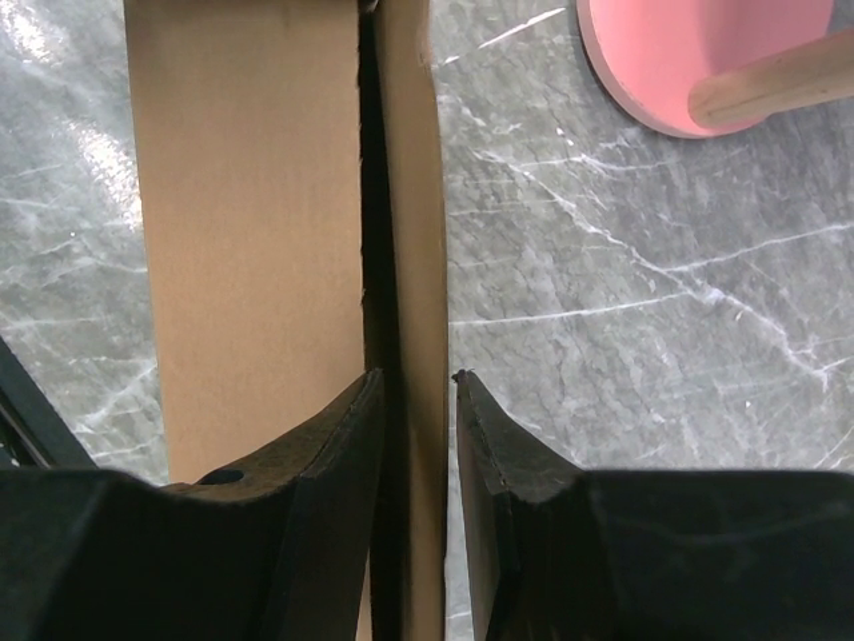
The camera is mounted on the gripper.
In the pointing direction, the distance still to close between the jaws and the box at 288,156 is 0.04m.
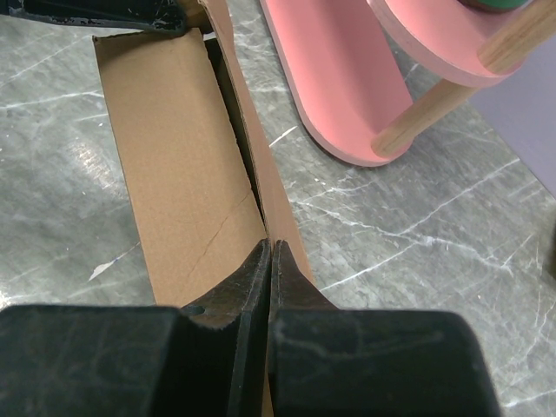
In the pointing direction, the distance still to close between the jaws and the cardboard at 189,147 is 0.06m.
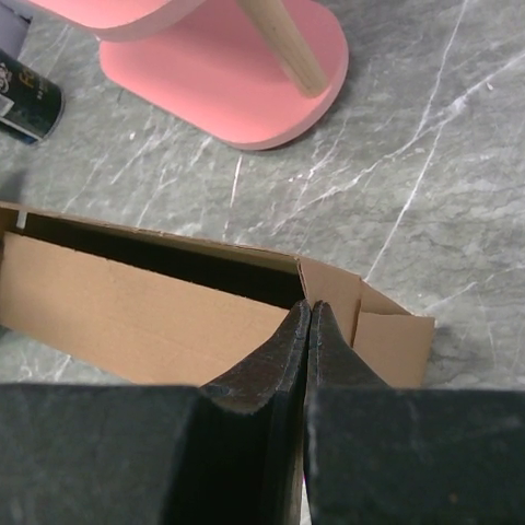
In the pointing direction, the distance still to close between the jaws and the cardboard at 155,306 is 0.04m.
